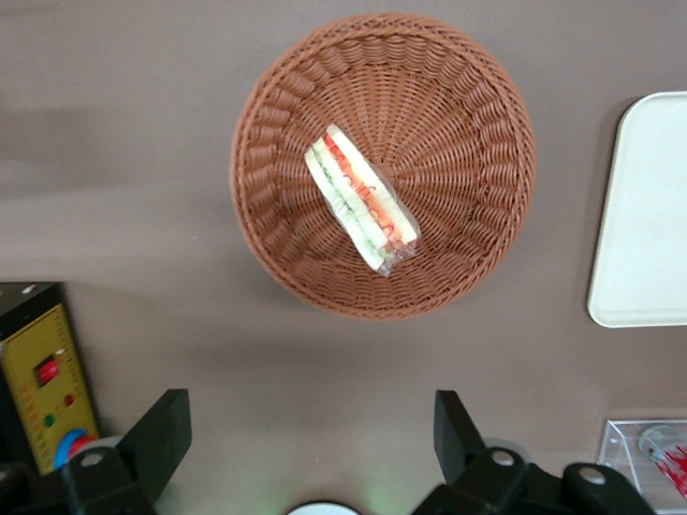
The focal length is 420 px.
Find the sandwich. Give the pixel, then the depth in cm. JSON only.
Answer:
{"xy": [362, 199], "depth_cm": 36.8}

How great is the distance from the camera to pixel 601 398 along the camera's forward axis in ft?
1.811

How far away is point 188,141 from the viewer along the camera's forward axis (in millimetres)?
444

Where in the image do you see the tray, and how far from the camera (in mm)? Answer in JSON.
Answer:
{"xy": [644, 215], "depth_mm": 464}

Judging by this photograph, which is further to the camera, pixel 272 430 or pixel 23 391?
pixel 272 430

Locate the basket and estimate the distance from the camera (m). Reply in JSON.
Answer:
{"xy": [451, 130], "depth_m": 0.422}

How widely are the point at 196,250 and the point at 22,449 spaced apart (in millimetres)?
274

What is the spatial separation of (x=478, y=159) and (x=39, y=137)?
46.9 centimetres

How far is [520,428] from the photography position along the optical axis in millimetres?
571

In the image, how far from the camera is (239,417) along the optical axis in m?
0.569

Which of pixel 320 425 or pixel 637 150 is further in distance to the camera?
pixel 320 425

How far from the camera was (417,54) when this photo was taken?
1.246 ft

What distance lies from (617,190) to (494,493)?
469 mm

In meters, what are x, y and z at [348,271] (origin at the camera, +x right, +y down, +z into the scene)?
(0.002, 0.010, 0.478)

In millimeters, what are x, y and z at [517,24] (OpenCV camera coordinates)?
(167, -233, 402)

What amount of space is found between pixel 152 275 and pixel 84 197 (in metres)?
0.113

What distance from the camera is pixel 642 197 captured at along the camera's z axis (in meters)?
0.457

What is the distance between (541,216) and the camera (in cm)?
46.8

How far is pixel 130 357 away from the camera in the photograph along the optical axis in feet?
1.764
